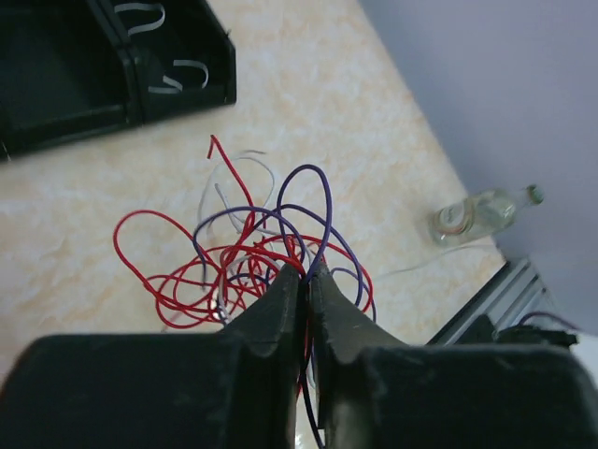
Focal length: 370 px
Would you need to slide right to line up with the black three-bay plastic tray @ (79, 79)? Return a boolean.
False
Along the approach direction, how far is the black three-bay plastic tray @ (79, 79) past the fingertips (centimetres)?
About 28.3 cm.
